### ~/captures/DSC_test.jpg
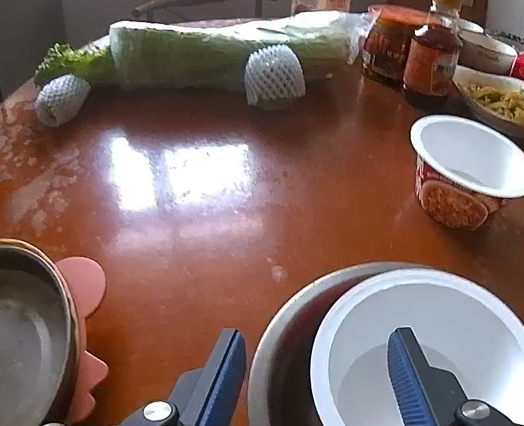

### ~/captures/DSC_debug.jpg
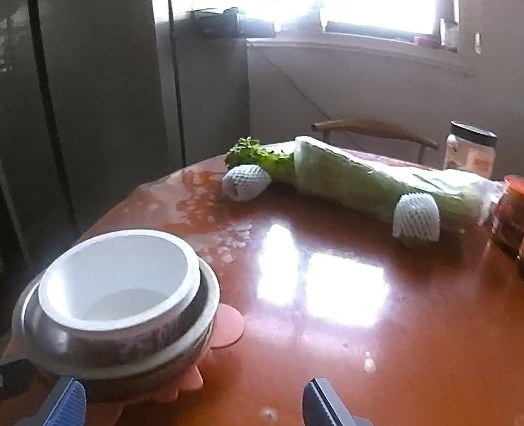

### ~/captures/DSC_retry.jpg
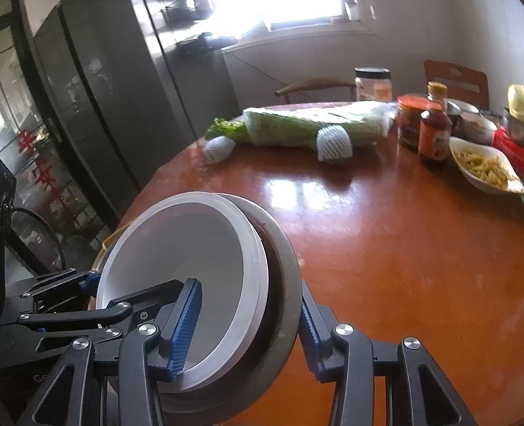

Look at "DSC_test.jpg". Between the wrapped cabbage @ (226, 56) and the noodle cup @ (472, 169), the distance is 280 millimeters.
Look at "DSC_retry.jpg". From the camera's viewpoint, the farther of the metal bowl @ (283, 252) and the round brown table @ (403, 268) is the round brown table.
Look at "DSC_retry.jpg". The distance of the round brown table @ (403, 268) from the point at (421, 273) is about 24 millimeters.
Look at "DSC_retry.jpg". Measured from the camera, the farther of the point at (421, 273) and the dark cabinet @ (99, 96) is the dark cabinet @ (99, 96).
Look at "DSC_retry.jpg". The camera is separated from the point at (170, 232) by 142 millimeters.
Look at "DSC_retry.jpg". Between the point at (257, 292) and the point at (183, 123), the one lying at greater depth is the point at (183, 123).
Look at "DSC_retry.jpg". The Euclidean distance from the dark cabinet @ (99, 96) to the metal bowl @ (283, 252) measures 1272 millimeters.
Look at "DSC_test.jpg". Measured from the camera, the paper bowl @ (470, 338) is 164 millimeters away.
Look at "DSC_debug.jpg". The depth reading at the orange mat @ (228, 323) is 268 millimeters.
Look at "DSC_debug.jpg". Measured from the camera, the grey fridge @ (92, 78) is 975 millimeters away.
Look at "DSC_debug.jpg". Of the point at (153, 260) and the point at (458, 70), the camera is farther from the point at (458, 70).
